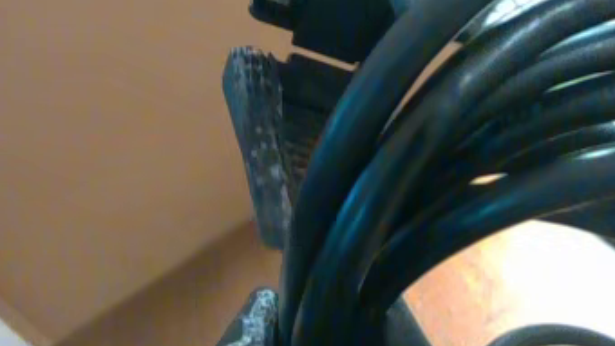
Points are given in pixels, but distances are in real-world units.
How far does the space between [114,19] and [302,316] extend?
2.567 feet

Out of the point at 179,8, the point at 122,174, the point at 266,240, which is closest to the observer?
the point at 266,240

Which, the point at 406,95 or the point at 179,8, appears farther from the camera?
the point at 179,8

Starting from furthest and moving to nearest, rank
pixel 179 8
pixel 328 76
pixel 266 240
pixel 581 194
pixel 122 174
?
pixel 122 174, pixel 179 8, pixel 328 76, pixel 266 240, pixel 581 194

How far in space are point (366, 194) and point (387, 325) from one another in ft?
0.060

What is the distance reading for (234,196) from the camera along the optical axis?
3.056 ft

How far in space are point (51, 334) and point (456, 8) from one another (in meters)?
1.033

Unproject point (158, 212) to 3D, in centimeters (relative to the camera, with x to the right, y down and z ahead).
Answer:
(-22.6, 5.9, 92.0)

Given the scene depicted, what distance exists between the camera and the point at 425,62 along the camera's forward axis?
7.4 centimetres

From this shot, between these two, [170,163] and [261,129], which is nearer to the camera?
[261,129]

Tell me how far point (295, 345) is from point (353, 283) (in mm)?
12

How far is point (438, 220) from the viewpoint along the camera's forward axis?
8.4 centimetres

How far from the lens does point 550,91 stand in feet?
0.272

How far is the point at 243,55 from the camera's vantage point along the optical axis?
0.212 m

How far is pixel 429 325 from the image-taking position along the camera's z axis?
1.976ft

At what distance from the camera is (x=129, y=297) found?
37.66 inches

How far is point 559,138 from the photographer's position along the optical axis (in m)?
0.082

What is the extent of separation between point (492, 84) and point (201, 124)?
2.685ft

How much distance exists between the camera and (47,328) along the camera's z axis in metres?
0.970

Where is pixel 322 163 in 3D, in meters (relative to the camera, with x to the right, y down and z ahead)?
(0.002, -0.001, 0.081)

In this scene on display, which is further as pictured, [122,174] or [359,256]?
[122,174]

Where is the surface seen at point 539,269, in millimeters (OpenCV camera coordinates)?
(230, 94, 581)
